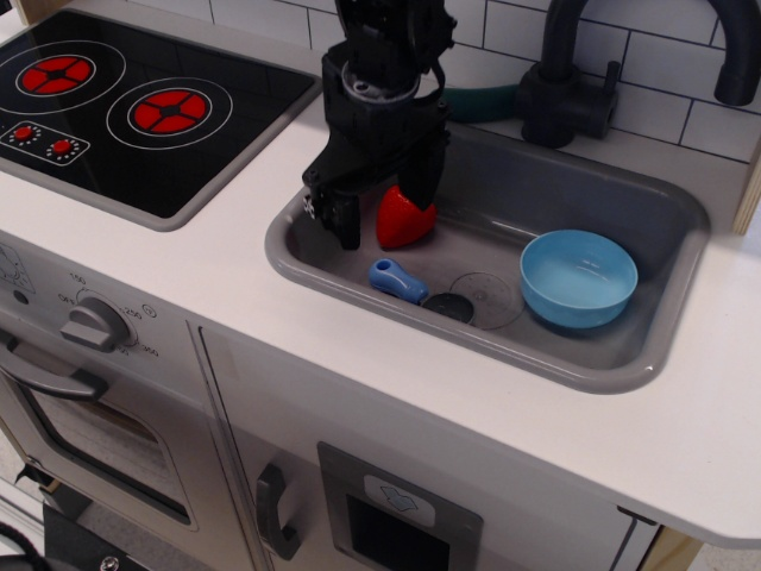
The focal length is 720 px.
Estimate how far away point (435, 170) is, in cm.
43.6
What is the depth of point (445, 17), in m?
0.349
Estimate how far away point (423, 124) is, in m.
0.414
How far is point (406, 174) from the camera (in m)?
0.457
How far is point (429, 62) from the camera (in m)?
0.357
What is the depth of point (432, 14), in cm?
33.5
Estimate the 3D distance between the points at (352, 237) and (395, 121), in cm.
7.7
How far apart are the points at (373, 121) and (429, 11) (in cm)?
6.3
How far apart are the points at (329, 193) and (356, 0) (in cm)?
10.1
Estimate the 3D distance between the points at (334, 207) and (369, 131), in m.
0.047
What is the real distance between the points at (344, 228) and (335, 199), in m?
0.023
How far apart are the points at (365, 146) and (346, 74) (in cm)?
4.1
